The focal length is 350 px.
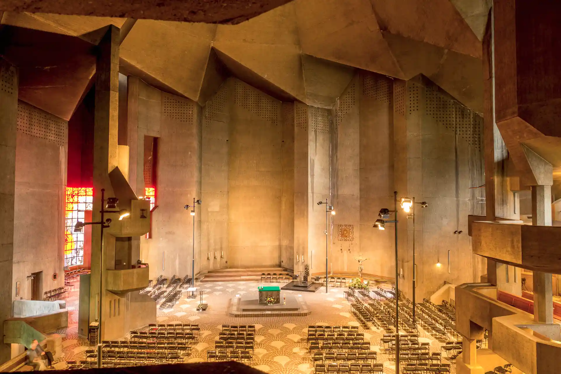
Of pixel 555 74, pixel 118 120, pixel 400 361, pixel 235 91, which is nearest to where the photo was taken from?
pixel 555 74

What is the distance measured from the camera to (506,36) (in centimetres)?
809

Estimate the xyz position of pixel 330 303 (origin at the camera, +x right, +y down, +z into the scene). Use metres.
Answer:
(2.75, 6.41, 19.11)

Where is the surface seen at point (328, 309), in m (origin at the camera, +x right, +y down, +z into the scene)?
(2.50, 6.36, 18.11)

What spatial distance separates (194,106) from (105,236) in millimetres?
12558

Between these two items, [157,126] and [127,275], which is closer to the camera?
[127,275]

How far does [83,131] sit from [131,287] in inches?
614

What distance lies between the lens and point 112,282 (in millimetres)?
13180

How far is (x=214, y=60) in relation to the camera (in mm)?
22703

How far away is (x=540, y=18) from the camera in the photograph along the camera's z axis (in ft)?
24.9

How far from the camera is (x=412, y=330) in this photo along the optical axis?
47.4 ft

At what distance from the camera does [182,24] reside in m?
19.6

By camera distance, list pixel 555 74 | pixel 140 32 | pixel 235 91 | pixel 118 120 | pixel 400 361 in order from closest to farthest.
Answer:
pixel 555 74, pixel 400 361, pixel 140 32, pixel 118 120, pixel 235 91

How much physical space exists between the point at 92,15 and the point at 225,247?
24.6 m

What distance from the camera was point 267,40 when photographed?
69.1ft

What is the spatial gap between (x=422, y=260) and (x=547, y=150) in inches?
500

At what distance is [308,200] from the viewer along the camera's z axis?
24.4 metres

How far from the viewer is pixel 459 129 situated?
67.5 feet

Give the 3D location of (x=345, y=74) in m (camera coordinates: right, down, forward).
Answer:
(4.49, -7.77, 24.16)

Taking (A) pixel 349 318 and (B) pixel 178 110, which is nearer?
(A) pixel 349 318

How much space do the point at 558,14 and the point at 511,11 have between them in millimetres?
892

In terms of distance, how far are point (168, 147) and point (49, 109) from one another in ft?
23.4

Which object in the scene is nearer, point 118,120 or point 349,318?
point 349,318
